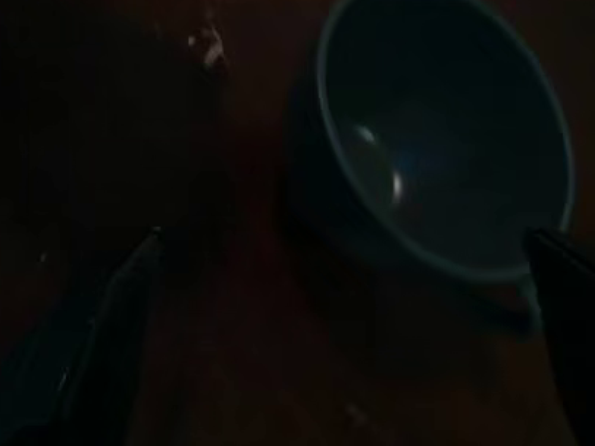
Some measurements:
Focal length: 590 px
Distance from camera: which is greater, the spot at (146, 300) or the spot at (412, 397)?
The spot at (412, 397)
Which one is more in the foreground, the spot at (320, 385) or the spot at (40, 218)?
The spot at (40, 218)
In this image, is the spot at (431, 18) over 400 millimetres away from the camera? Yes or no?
No
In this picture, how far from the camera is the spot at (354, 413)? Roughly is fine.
219 millimetres
